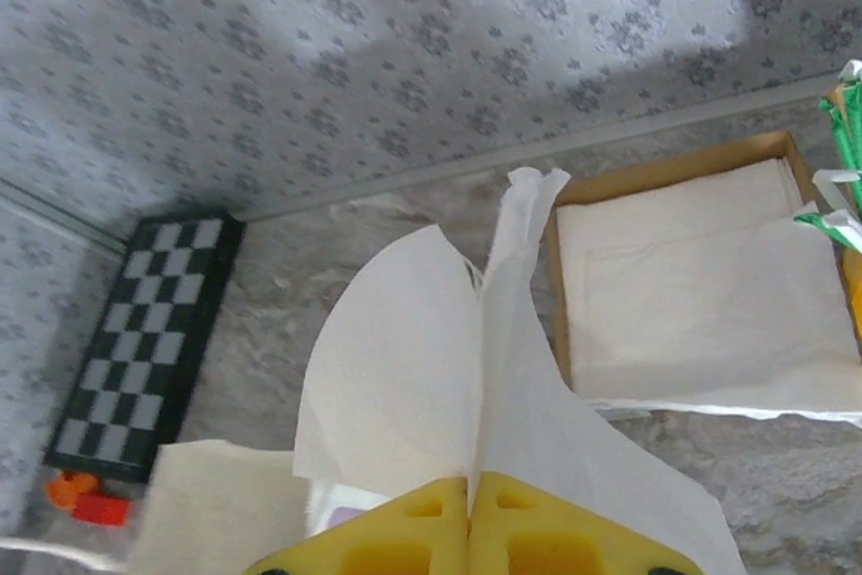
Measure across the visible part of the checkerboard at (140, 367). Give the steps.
Actual size ≈ 35.2 cm
Edges: (97, 475), (203, 213)
Apparent size = √((203 - 97)² + (475 - 213)²) = 283 px
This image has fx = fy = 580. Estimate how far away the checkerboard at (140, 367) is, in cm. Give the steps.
Distance = focal length × actual size / apparent size = 580 × 35.2 / 283 = 72.1 cm
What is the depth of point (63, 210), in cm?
87.0
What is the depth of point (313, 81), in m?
0.613
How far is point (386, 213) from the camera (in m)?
0.710
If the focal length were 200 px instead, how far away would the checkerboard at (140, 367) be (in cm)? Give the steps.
Distance = focal length × actual size / apparent size = 200 × 35.2 / 283 = 24.9 cm
